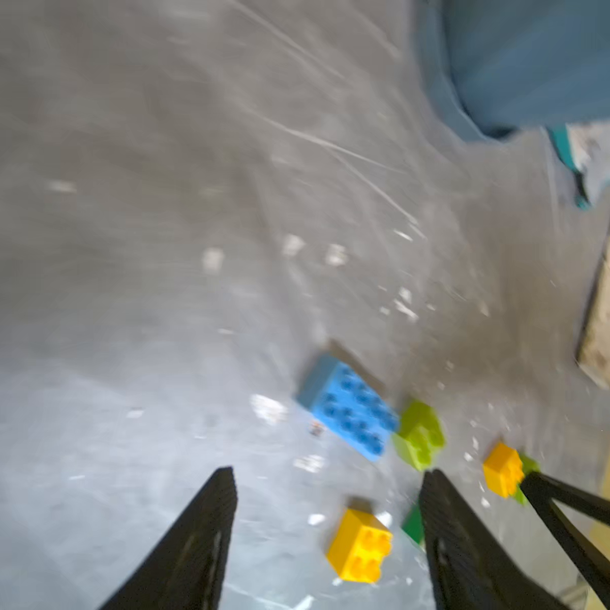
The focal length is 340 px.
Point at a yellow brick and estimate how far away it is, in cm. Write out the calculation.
Location: (359, 549)
Edges: (334, 538), (383, 557)
Span in pixels = √((383 - 334)² + (557 - 538)²) = 53 px
Actual span ≈ 3.5 cm
Depth = focal length × actual span / span in pixels = 340 × 3.5 / 53 = 22.5 cm
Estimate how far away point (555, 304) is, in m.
0.379
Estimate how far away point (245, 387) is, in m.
0.177
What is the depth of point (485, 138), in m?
0.234
